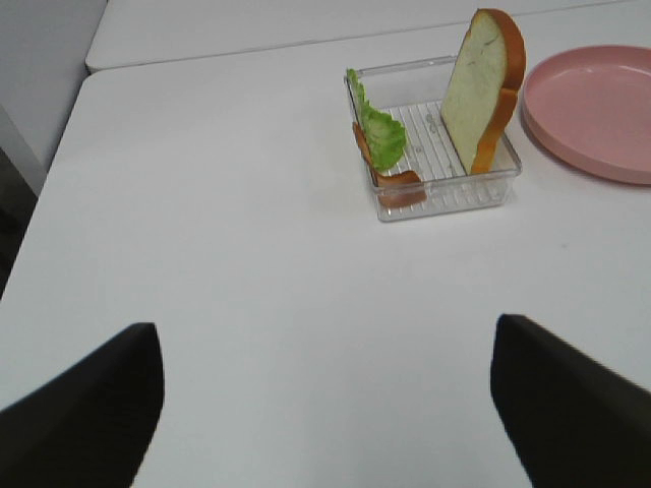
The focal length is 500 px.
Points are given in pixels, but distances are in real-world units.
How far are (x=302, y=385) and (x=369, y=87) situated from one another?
34.3cm

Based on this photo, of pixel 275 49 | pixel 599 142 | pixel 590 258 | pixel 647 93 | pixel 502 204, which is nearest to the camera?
pixel 590 258

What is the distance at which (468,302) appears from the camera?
16.11 inches

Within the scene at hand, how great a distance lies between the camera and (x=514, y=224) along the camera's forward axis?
460 mm

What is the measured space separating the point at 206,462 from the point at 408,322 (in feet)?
0.583

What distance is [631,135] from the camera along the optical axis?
20.38 inches

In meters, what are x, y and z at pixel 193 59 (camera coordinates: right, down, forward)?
(-0.178, -0.223, 0.692)

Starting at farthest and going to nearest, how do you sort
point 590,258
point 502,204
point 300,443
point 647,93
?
1. point 647,93
2. point 502,204
3. point 590,258
4. point 300,443

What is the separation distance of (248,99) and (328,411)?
0.401m

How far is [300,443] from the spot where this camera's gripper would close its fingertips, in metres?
0.256

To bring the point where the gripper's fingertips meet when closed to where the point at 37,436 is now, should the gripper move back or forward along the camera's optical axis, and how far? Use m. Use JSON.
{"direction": "back", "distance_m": 0.048}

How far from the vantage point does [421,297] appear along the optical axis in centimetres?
41.5

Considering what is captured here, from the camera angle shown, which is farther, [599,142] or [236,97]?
[236,97]

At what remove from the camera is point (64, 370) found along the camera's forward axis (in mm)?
397

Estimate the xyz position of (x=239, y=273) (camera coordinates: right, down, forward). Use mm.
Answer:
(-75, 46, 445)

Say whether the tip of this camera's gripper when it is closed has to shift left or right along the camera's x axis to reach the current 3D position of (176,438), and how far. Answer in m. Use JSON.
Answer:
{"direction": "left", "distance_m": 0.103}

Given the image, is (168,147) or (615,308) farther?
(168,147)

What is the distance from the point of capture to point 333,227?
0.474 meters

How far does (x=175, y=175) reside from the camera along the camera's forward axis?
21.20 inches

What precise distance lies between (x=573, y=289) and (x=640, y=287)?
0.052m

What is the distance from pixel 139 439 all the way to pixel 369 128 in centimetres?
41.6

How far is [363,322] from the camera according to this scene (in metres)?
0.404

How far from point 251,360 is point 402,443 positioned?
0.414 feet

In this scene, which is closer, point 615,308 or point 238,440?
point 238,440

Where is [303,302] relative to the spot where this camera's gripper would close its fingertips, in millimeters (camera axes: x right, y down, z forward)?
(-17, 36, 300)

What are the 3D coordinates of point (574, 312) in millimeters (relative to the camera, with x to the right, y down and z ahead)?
(196, 71, 396)

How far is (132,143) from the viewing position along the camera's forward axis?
58.0cm
